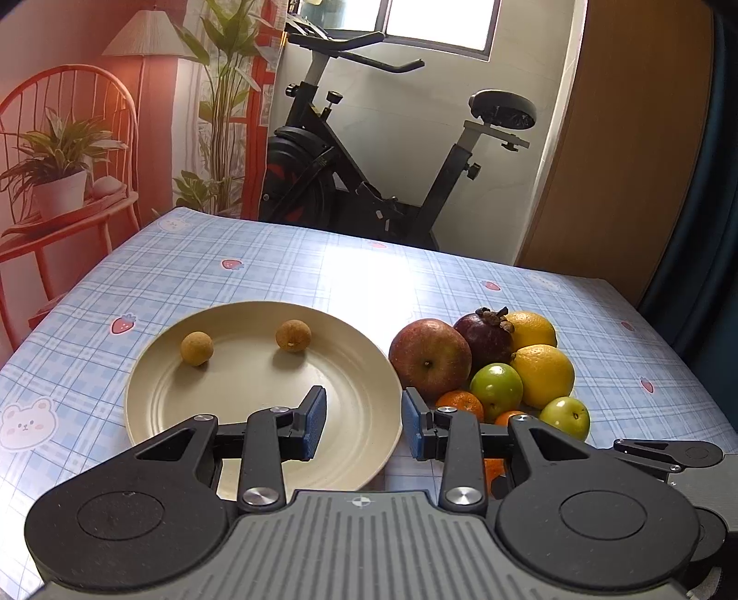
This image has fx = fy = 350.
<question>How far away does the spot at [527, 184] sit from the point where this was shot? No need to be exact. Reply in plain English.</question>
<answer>Estimated at 1120 millimetres.</answer>
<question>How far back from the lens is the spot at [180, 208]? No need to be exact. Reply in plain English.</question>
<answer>Roughly 535 millimetres.</answer>
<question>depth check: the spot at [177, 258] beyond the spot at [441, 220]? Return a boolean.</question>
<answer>False</answer>
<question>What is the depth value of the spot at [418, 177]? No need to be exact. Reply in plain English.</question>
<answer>Looks like 1293 millimetres.</answer>
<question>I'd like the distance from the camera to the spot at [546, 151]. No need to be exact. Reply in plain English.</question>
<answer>The depth is 842 millimetres.</answer>
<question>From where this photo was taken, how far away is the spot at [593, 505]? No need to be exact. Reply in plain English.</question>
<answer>About 48 millimetres from the camera.</answer>
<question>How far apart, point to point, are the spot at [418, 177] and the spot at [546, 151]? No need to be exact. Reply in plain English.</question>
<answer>Around 560 millimetres, point to point.</answer>
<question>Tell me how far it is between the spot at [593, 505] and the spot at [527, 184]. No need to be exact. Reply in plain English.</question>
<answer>About 1326 millimetres, straight-line.</answer>
